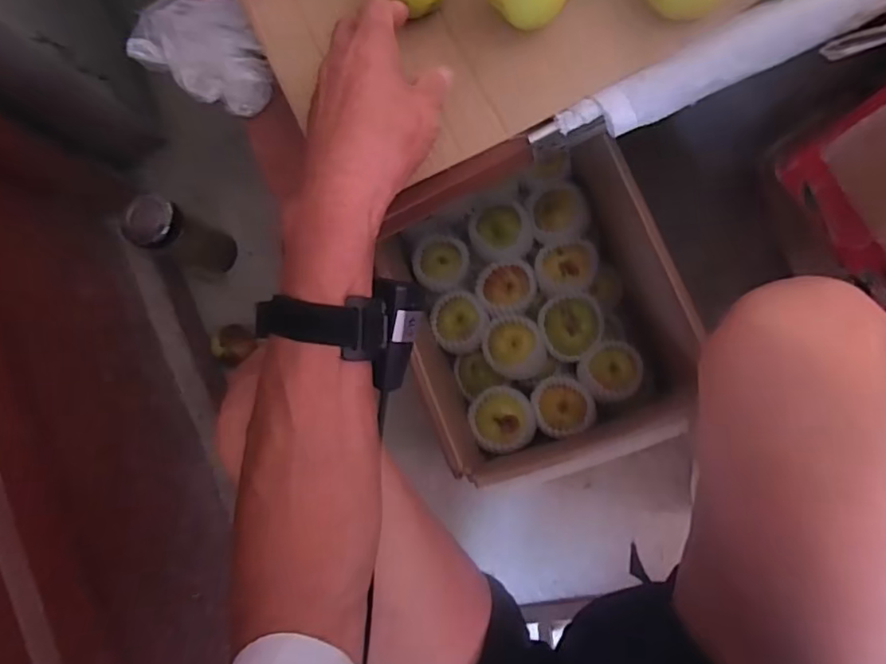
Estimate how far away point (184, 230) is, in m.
0.81
